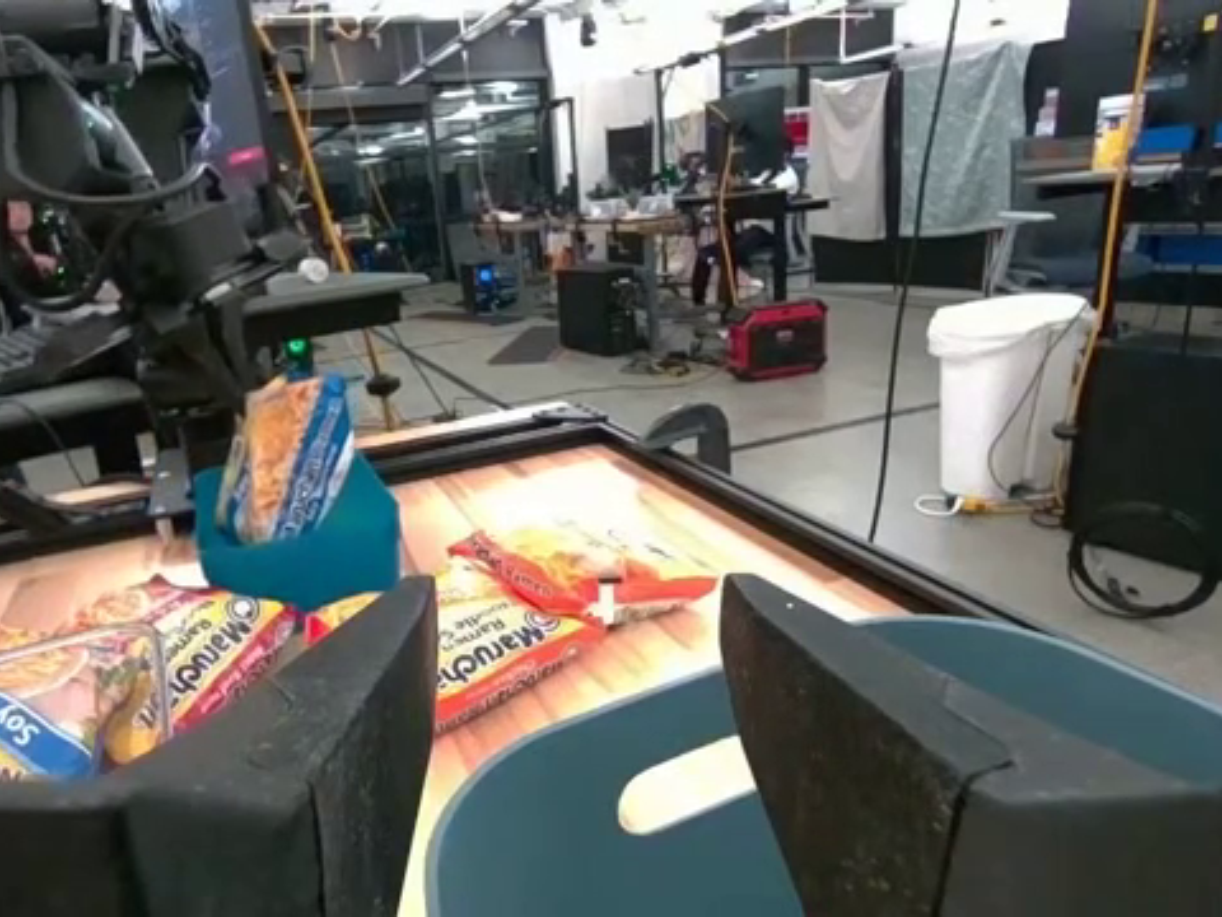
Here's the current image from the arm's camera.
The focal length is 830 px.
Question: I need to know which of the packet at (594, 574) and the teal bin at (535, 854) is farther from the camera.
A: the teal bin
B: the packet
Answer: B: the packet

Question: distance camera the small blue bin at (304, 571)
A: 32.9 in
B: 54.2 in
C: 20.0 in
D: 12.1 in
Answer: C: 20.0 in

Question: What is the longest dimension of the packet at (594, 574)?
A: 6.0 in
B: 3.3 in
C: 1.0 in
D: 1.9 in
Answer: A: 6.0 in

